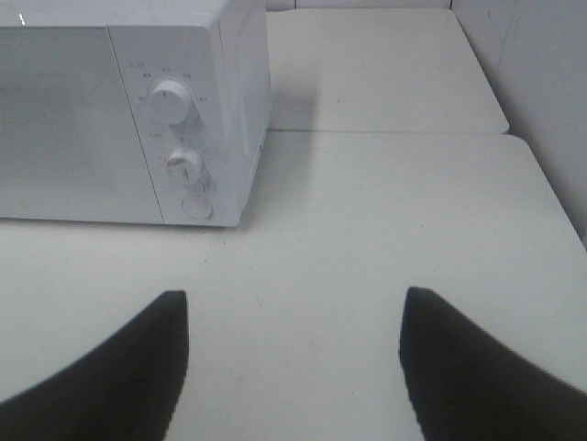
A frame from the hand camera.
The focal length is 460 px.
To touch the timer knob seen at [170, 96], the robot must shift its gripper 11 centimetres to the left, 1 centimetre up and 34 centimetres forward.
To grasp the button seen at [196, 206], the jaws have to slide left.
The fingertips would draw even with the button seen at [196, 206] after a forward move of 40 centimetres.
